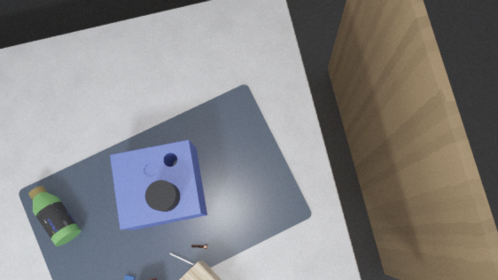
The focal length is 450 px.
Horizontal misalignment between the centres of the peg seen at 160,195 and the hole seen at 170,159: 70 mm
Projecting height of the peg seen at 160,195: 37 mm
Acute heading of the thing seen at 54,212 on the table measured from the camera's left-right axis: 53°
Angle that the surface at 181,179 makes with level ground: 0°
